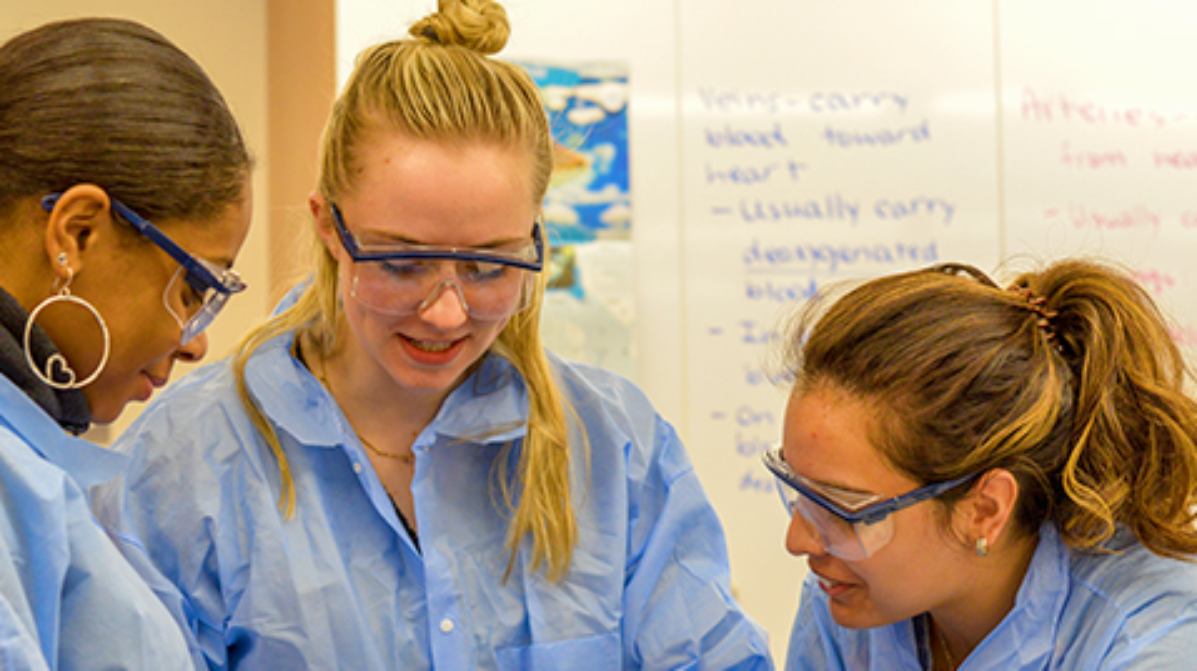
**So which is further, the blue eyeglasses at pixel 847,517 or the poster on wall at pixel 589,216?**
poster on wall

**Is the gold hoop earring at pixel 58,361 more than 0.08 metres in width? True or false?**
False

